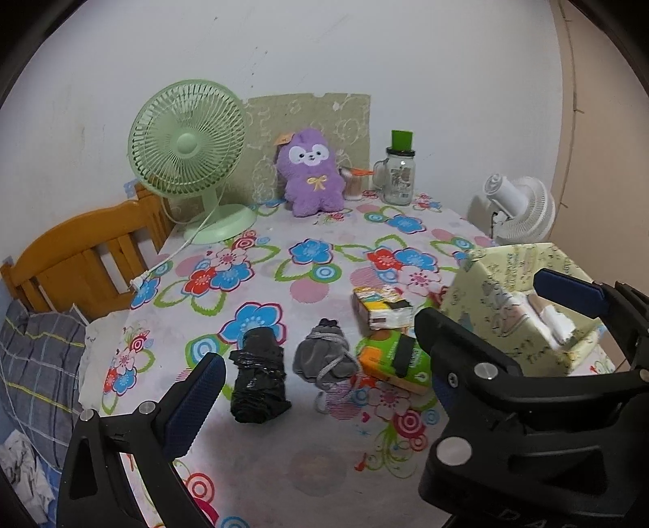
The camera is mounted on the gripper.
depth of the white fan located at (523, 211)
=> 0.620 m
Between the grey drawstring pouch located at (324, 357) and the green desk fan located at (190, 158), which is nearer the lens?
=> the grey drawstring pouch
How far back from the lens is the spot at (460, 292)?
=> 0.242 m
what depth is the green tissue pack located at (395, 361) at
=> 0.217 m
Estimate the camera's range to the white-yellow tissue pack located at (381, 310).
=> 0.243 m
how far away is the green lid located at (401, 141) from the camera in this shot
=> 0.487 m
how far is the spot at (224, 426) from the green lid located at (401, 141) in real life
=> 0.608 m
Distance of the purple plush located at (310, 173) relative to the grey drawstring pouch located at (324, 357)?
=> 0.414 m
